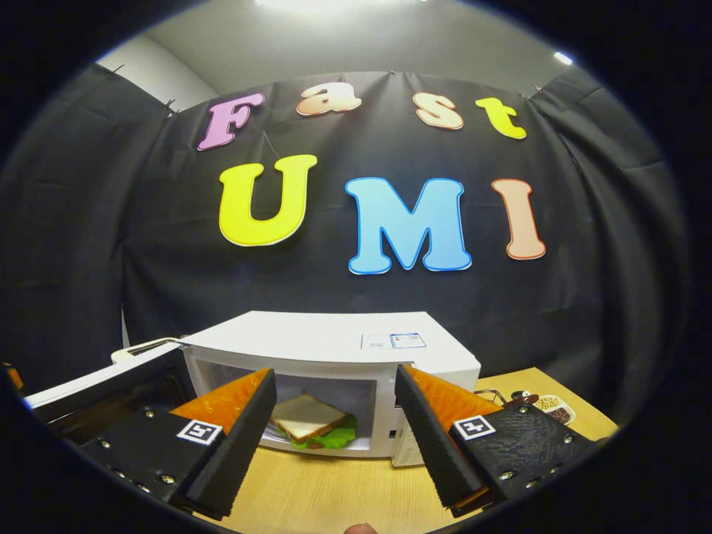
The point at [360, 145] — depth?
Close to 653 mm.
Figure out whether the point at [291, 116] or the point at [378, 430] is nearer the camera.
It looks like the point at [378, 430] is nearer.
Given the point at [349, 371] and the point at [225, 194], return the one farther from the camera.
Farther: the point at [225, 194]
